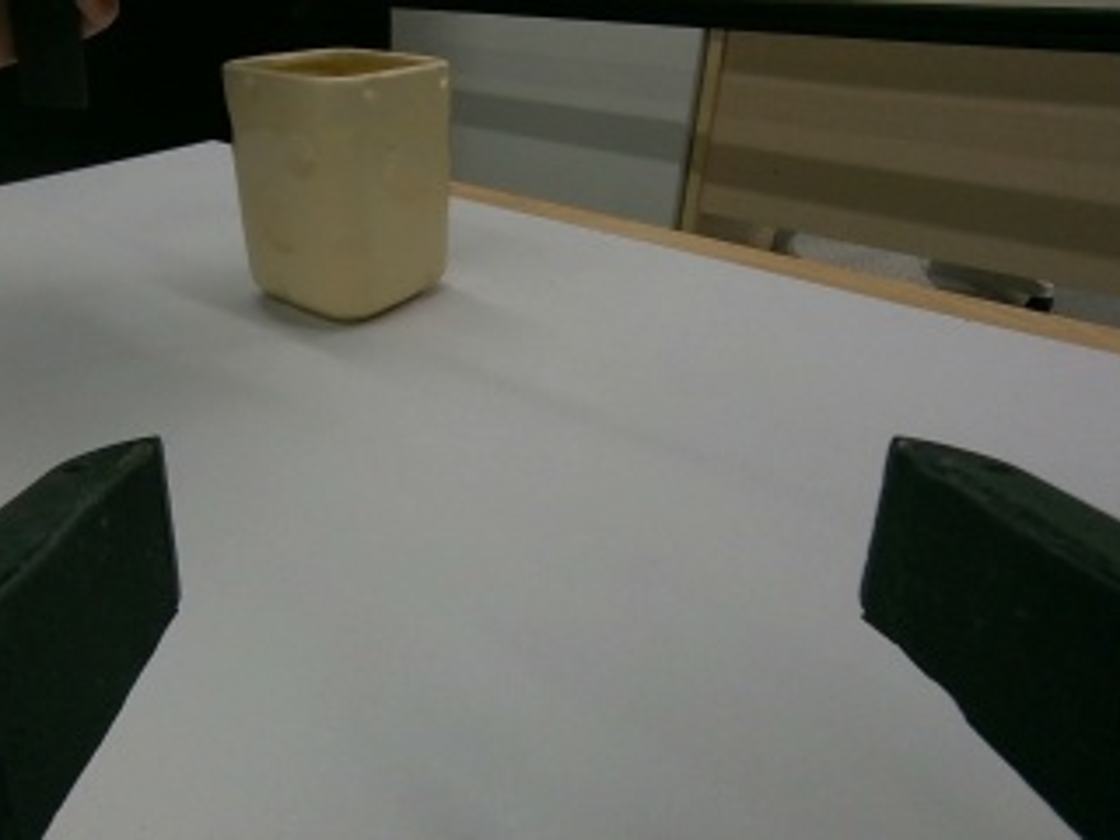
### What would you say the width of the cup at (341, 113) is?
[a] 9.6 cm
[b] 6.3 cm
[a] 9.6 cm

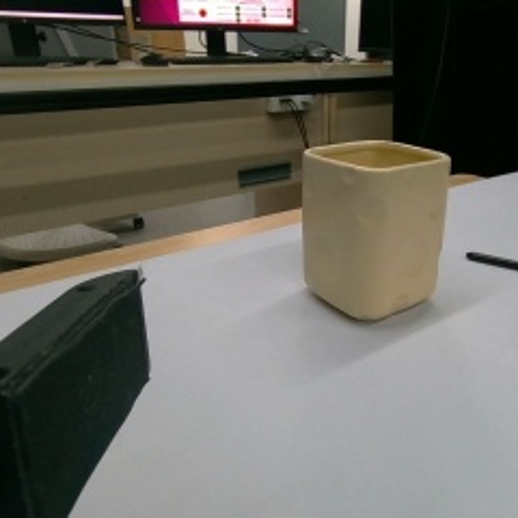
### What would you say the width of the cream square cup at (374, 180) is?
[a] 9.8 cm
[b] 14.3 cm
[a] 9.8 cm

